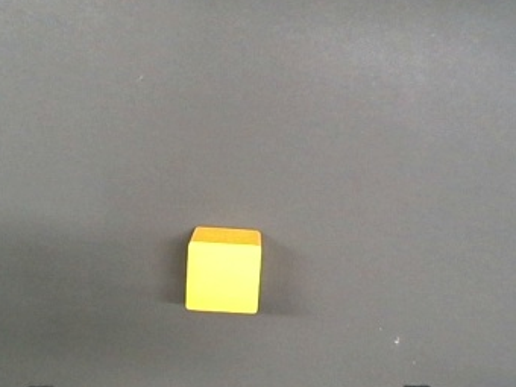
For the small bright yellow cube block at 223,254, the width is 5.0 cm.
